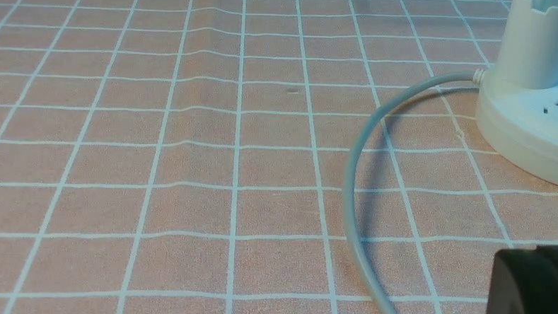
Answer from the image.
Question: how far away is the surface at column 553, row 118 from the camera in this shot
Report lengths in centimeters.
Answer: 37.5 centimeters

Question: I want to know how far the surface at column 452, row 274 is from the camera. Report lengths in centimeters.
Answer: 31.5 centimeters

Question: which is deeper the surface at column 64, row 141 or the surface at column 427, row 23
Answer: the surface at column 427, row 23

Question: What's the straight distance from the surface at column 553, row 118 over to the surface at column 452, row 274? Report lengths in centimeters.
Answer: 12.7 centimeters

